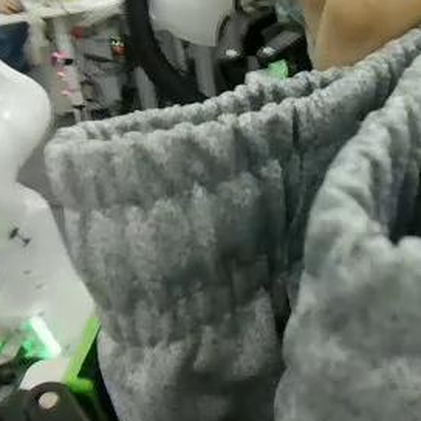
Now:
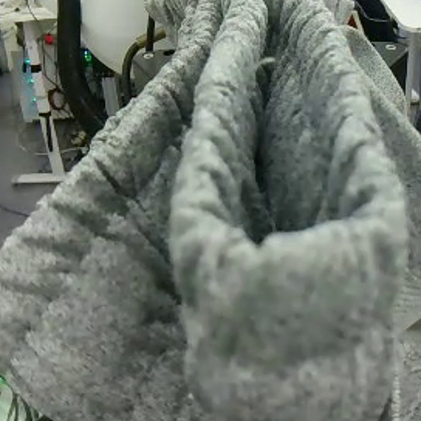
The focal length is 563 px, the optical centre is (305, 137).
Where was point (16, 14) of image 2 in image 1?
[44, 9]
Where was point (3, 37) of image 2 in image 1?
[31, 33]
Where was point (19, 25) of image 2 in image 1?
[47, 20]
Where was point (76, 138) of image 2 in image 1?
hidden
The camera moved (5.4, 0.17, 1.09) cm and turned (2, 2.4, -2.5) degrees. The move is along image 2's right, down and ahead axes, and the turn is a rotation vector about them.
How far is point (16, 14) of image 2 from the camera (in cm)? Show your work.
Same point in image 1: (44, 9)
Lens distortion: too large to triangulate
Estimated depth ≈ 201.8 cm
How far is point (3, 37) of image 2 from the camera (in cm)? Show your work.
Same point in image 1: (31, 33)
Lens distortion: too large to triangulate
Estimated depth ≈ 235.7 cm
